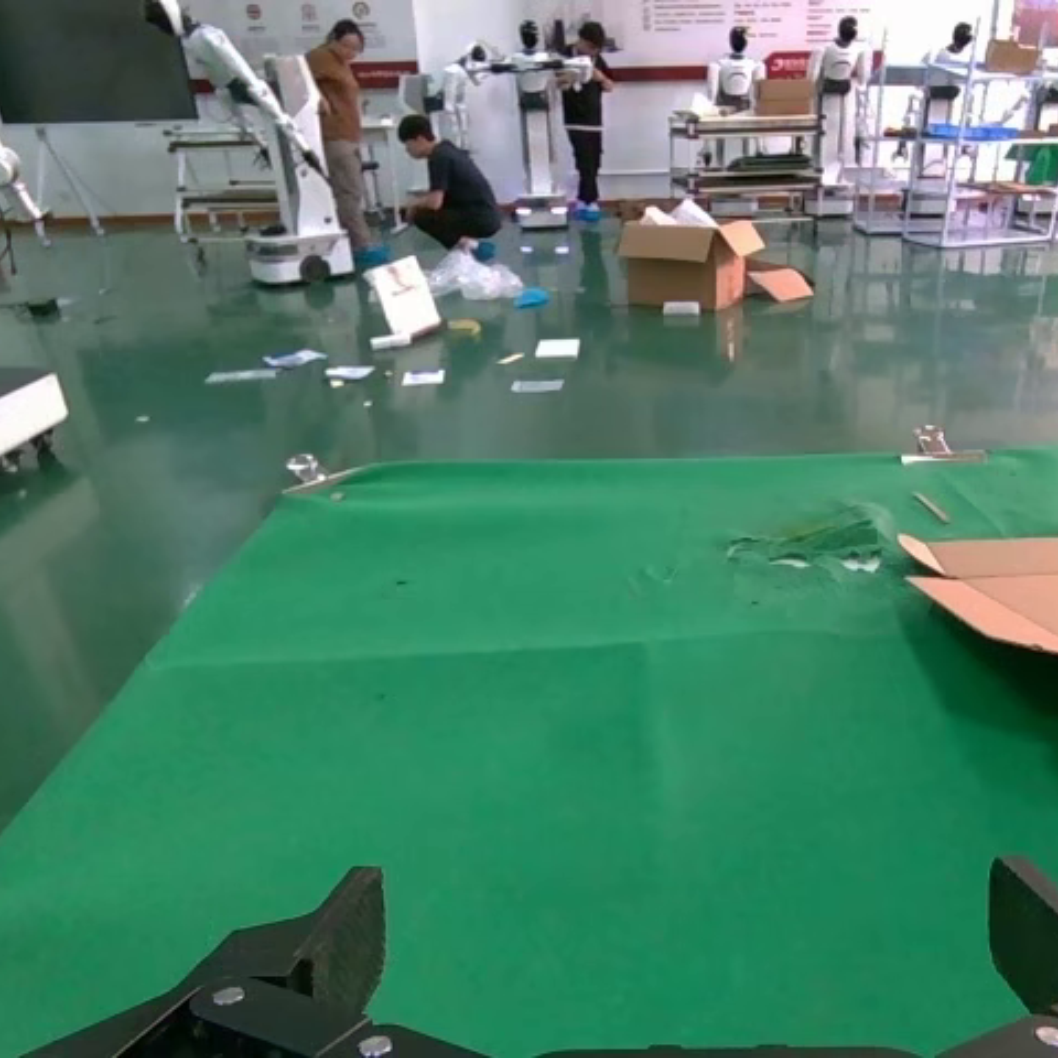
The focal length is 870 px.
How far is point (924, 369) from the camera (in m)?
3.341
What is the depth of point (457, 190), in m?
4.188
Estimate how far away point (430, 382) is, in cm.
334.7
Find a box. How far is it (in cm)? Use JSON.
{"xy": [779, 98], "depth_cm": 504.7}
